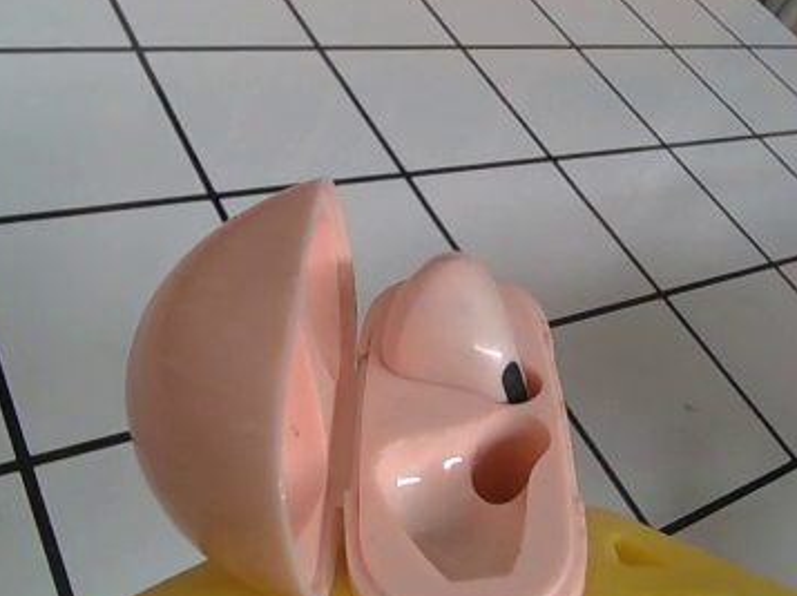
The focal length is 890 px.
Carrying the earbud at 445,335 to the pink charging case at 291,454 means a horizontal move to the left in the frame.
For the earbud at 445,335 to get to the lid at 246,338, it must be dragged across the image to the left.
